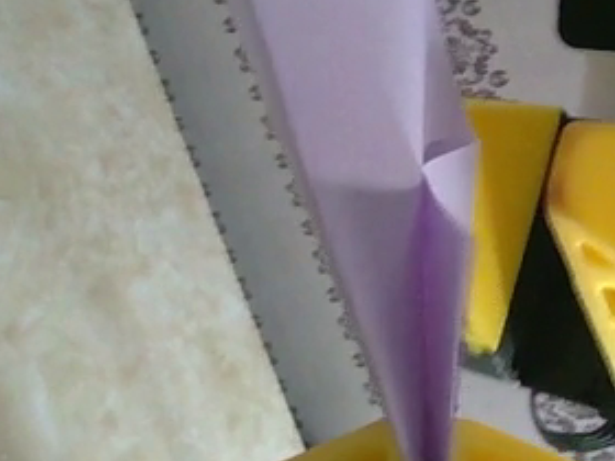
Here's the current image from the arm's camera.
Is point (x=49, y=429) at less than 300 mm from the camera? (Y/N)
N
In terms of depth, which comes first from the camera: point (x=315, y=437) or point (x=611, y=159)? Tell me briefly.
I'd say point (x=611, y=159).
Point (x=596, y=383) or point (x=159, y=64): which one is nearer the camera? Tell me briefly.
Point (x=596, y=383).
